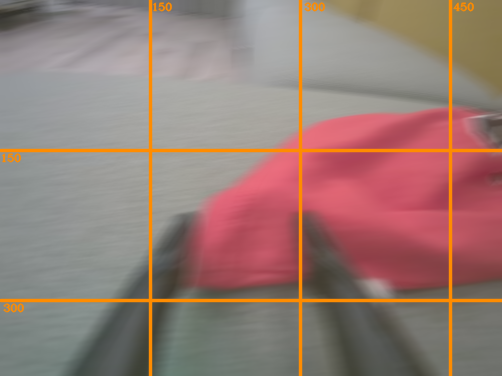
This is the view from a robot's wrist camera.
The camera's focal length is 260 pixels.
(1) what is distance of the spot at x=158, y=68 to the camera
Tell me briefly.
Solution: Its depth is about 142.6 centimeters.
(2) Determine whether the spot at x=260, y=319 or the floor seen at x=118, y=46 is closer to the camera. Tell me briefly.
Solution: The spot at x=260, y=319 is closer to the camera.
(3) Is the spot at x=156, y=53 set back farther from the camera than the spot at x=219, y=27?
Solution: No
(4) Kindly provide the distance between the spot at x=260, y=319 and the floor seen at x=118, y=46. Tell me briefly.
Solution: Around 207.3 centimeters.
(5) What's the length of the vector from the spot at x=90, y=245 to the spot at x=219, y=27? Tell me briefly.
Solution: About 290.1 centimeters apart.
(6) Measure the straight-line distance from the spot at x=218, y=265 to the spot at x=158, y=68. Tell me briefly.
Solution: About 157.7 centimeters.
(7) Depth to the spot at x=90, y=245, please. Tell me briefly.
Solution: I'd say 11.4 centimeters.
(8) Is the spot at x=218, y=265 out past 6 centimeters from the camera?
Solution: Yes
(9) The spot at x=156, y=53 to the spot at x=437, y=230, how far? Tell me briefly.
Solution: roughly 191.2 centimeters
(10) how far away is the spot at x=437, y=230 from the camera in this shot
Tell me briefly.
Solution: It's about 12.0 centimeters away.
